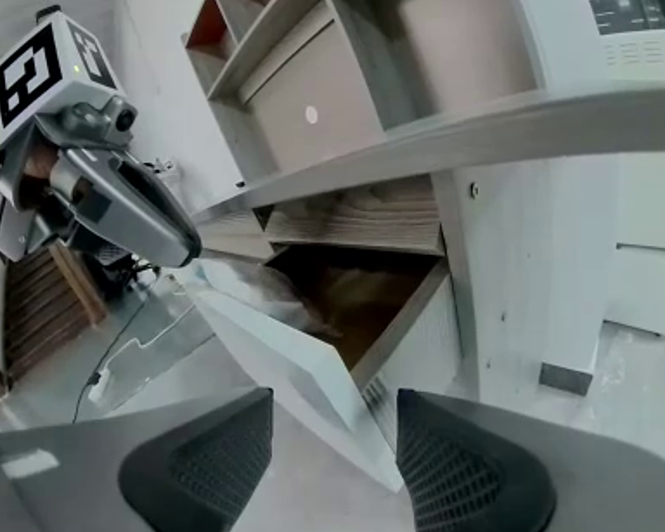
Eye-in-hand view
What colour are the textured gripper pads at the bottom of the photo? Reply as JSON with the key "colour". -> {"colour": "black"}
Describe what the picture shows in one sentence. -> A wide-angle view past two dark gripper tips shows a desk with an open drawer and shelves above it, with another robotic gripper on the left.
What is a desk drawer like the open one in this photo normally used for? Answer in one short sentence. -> It is used for storing things out of sight.
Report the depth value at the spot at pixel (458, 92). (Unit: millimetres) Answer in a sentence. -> Relative to the camera, the spot at pixel (458, 92) sits at a depth of 388 millimeters.
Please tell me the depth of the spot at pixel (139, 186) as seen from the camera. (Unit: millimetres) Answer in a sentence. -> Relative to the camera, the spot at pixel (139, 186) sits at a depth of 176 millimeters.
